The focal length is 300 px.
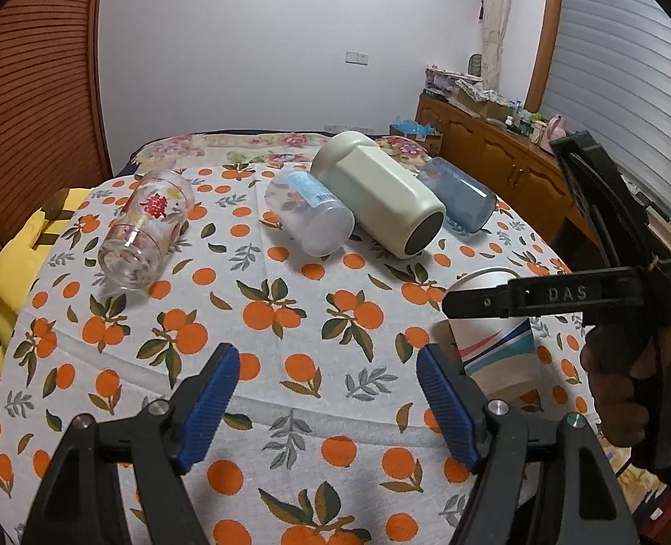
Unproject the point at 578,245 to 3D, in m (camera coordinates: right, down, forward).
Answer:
(1.199, -0.130, 1.071)

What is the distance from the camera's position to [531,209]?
1285 mm

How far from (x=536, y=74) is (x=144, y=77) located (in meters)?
2.71

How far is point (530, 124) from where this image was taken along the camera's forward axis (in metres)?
1.45

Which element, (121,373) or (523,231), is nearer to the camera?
(121,373)

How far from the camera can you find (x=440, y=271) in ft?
0.95

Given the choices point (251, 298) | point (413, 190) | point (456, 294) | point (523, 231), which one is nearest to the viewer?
point (456, 294)

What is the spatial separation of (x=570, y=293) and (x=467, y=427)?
0.09 metres

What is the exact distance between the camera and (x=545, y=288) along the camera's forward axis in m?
0.12

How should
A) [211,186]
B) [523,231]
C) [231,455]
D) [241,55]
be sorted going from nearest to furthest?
[231,455]
[211,186]
[523,231]
[241,55]

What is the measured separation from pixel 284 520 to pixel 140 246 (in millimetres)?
211

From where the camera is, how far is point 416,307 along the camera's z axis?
24.7 cm

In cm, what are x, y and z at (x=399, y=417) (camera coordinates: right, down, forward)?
(4.2, 9.5, 17.2)

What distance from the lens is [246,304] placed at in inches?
8.68

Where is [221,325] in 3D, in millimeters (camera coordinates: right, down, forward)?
(-84, 39, 203)

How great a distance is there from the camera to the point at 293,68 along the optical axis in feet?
5.57

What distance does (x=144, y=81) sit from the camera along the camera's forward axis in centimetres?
138.9

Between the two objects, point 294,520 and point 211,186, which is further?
point 211,186

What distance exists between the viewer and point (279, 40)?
4.974 ft

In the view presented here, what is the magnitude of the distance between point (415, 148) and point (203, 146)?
1018 mm

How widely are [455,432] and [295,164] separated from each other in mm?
423

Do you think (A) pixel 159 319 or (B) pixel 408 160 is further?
(B) pixel 408 160

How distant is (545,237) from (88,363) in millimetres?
1666
